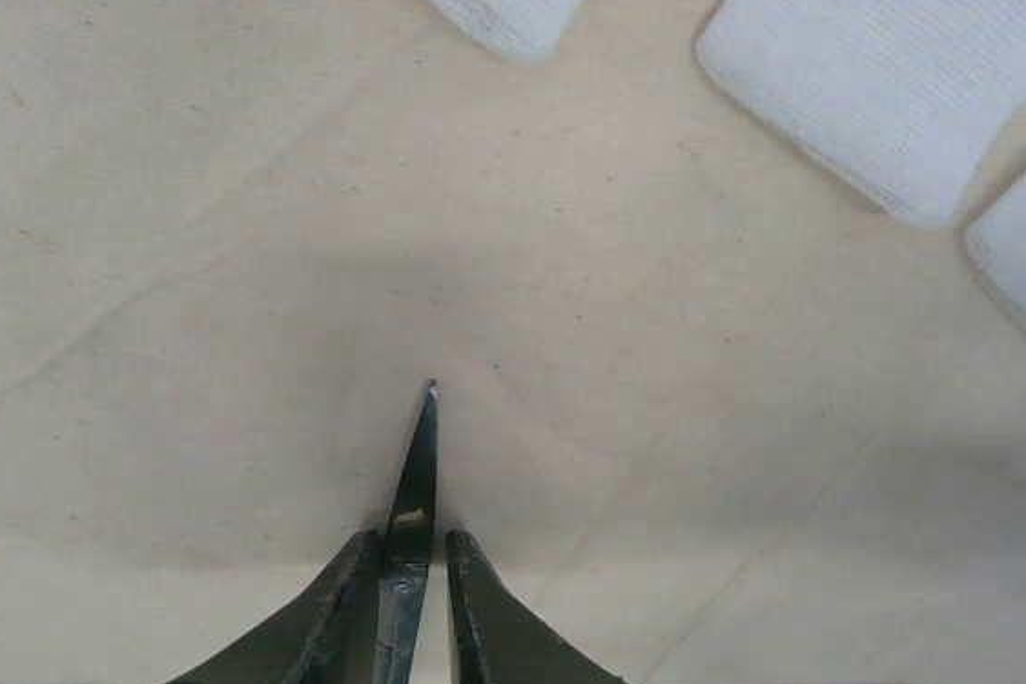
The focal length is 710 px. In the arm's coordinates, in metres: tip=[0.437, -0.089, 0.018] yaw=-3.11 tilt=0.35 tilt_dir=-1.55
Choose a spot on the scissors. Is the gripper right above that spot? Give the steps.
Scissors: pixel (409, 544)
Going straight down, the gripper lands at: (415, 540)
Error right in the image ~ -0.001 m
Error up in the image ~ 0.000 m
Image right, in the arm's axes = (cos(yaw), sin(yaw)) = (cos(-3.11), sin(-3.11)) = (-1.000, -0.032)
Image up, in the arm's axes = (-sin(yaw), cos(yaw)) = (0.032, -1.000)
Move = error right * image right + error up * image up = -0.001 * (-1.000, -0.032) + 0.000 * (0.032, -1.000) = (0.001, 0.000) m
New position = tip + move = (0.437, -0.089) + (0.001, 0.000) = (0.438, -0.089) m
Distance to move = sqrt(0.001**2 + 0.000**2) = 0.001 m
Lined up (within 0.02 m)? 0.001 < 0.02, so yes
